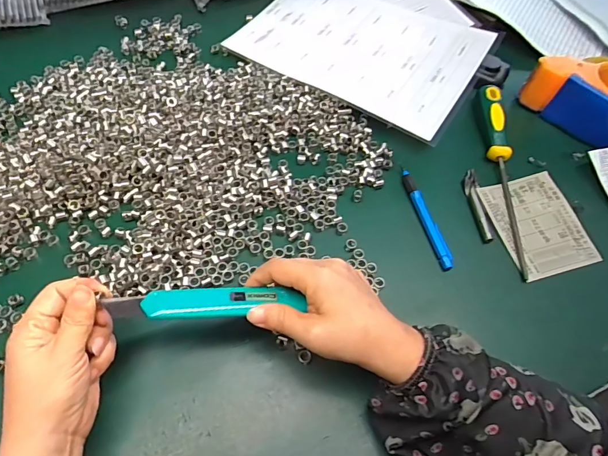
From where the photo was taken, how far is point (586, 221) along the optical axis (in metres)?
0.446

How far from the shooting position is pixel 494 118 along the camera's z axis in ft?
1.654

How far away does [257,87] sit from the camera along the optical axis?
50.1 centimetres

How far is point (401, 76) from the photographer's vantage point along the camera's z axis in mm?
524

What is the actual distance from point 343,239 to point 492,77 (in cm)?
31.7

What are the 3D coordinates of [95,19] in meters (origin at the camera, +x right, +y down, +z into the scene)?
(-0.289, -0.289, 0.575)

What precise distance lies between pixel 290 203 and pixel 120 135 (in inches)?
7.71

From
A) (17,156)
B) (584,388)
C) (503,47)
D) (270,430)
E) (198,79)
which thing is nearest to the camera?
(270,430)

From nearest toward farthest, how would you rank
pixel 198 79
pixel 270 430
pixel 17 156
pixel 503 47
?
pixel 270 430
pixel 17 156
pixel 198 79
pixel 503 47

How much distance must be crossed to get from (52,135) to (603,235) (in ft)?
1.963

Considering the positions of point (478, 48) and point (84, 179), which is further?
point (478, 48)

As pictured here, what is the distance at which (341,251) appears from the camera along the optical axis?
41.9 cm

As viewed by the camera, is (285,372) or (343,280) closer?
(343,280)

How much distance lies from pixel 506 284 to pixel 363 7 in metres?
0.433

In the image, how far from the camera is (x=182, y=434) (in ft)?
1.081

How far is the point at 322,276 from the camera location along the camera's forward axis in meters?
0.301

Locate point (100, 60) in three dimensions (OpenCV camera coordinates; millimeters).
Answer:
(-259, -213, 528)

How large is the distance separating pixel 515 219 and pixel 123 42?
1.742 feet

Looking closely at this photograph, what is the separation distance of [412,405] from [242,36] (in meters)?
0.491

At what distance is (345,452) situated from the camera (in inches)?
13.04

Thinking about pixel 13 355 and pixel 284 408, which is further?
pixel 284 408

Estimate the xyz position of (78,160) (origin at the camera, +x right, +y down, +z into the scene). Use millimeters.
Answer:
(-227, -68, 421)

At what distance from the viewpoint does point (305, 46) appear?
0.552m
